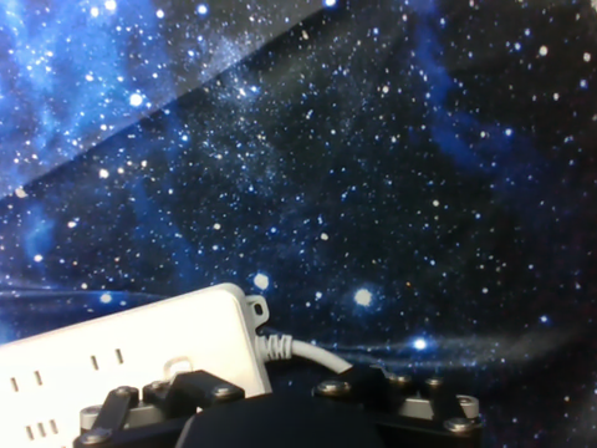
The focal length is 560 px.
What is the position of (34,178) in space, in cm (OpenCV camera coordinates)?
(-13.9, -2.4, 29.5)

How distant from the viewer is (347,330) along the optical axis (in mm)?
295

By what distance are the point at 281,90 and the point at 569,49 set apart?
0.145 meters

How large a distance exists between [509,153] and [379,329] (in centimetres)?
11.1

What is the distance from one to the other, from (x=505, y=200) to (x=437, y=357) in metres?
0.088

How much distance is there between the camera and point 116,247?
0.296m

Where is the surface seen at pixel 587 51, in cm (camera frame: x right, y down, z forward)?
(14.5, -8.6, 28.5)

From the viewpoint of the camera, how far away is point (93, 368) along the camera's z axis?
0.270 meters

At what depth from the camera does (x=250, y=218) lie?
0.293m

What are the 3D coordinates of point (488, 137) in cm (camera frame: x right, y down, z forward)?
(9.6, -4.4, 28.7)

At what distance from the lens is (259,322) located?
290 mm

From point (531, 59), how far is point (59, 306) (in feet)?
0.887

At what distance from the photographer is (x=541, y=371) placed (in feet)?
0.954

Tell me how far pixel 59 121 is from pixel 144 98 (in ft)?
0.154

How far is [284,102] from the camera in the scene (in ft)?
0.951

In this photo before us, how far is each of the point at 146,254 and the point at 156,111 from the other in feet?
0.247

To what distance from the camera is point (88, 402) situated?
272 mm

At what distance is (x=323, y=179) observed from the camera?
291 millimetres
